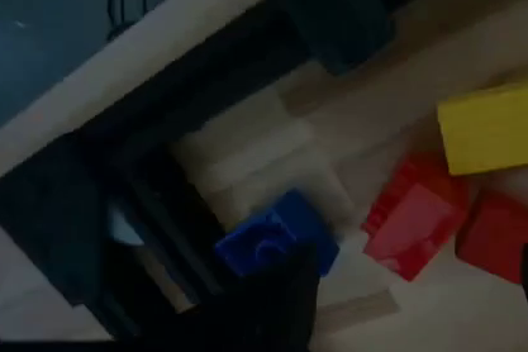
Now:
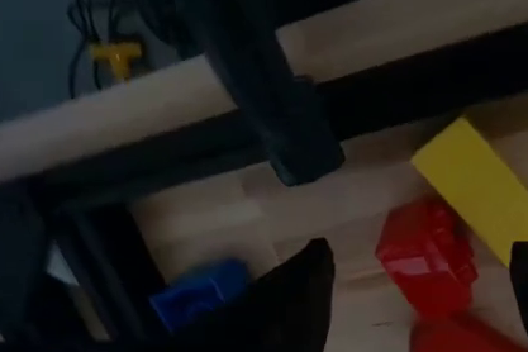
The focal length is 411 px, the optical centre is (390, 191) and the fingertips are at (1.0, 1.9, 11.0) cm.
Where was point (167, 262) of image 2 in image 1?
[225, 209]
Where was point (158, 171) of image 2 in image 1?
[191, 96]
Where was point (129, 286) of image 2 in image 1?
[193, 239]
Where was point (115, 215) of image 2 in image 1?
[164, 167]
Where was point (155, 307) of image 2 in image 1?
[222, 253]
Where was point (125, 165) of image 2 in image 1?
[157, 97]
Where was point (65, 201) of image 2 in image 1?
[112, 158]
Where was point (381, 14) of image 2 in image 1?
out of view
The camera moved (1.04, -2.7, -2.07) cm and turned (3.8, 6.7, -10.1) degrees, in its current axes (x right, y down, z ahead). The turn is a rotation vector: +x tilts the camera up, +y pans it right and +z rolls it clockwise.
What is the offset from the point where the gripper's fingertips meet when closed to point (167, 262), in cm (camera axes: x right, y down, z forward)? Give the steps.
Same point in image 1: (225, 209)
Lens distortion: small
Corrected for the turn = (225, 209) rotated by (-3.8, -6.7, 10.1) degrees = (163, 203)
Disparity in y = 203 - 262 = -59 px
Pixels from centre = 203 - 191 = 12 px
Depth = (focal length · move down - pixels from centre · move ahead) / disparity = (411 · (-2.7) - 12 · (-2.07)) / (-59) = (-1109.7 - (-24.84)) / (-59) = -1084.86 / (-59) = 18.4 cm
Right of the camera = (x - centre x) · depth / focal length = (167 - 390) · 18.4 / 411 = -10.0 cm
Down from the camera = (y - centre y) · depth / focal length = (262 - 191) · 18.4 / 411 = 3.2 cm
From the fingertips = (right, down, depth) - fingertips = (-10.0, 3.2, 18.4) - (1.0, 1.9, 11.0) = (-11.0, 1.3, 7.4) cm
Between the fingers? no
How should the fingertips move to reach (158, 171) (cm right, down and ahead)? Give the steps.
Same point in image 1: (191, 96)
Lens distortion: small
Corrected for the turn = (191, 96) rotated by (-3.8, -6.7, 10.1) degrees = (151, 80)
Disparity in y = 80 - 171 = -91 px
Pixels from centre = 80 - 191 = -111 px
Depth = (focal length · move down - pixels from centre · move ahead) / disparity = (411 · (-2.7) - (-111) · (-2.07)) / (-91) = (-1109.7 - 229.77) / (-91) = -1339.47 / (-91) = 14.7 cm
Right of the camera = (x - centre x) · depth / focal length = (158 - 390) · 14.7 / 411 = -8.3 cm
Down from the camera = (y - centre y) · depth / focal length = (171 - 191) · 14.7 / 411 = -0.7 cm
From the fingertips = (right, down, depth) - fingertips = (-8.3, -0.7, 14.7) - (1.0, 1.9, 11.0) = (-9.3, -2.6, 3.7) cm
Between the fingers? no
